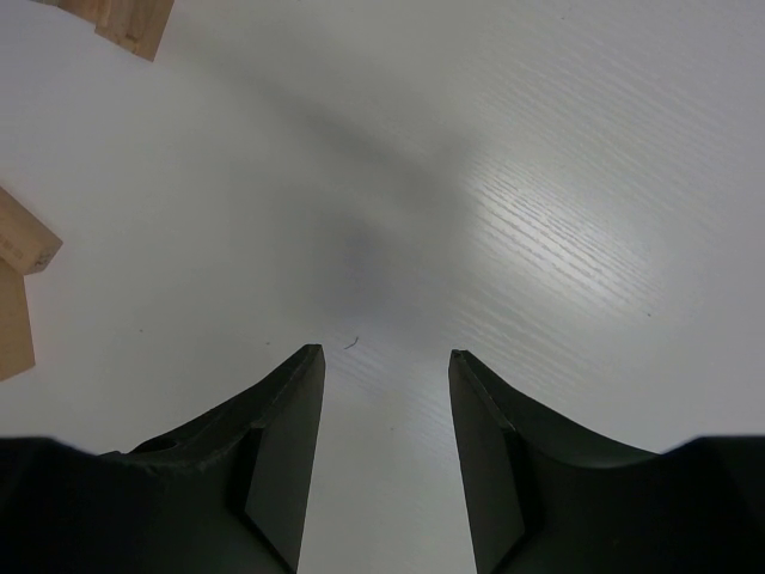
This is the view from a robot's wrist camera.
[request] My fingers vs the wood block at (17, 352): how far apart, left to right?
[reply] left by 22.5 centimetres
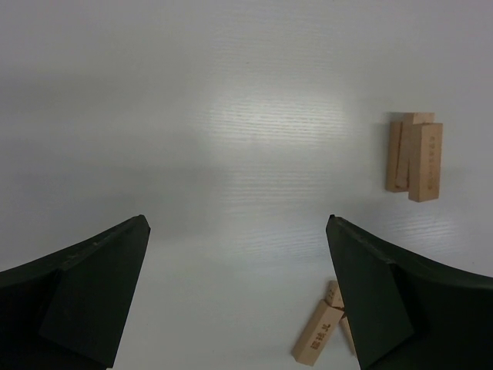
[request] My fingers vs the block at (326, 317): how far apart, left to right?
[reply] right by 9.2 centimetres
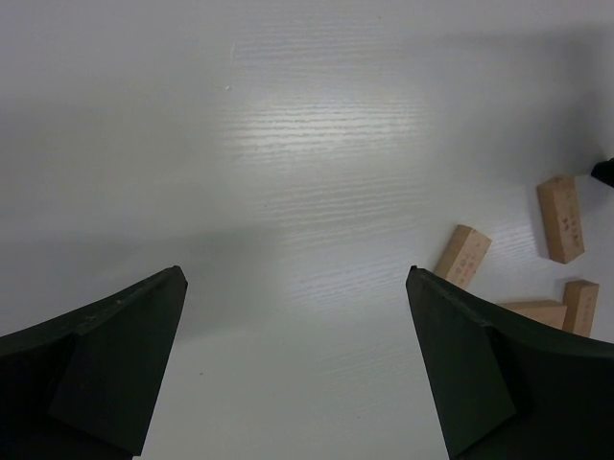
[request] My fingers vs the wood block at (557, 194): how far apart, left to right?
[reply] right by 21.3 centimetres
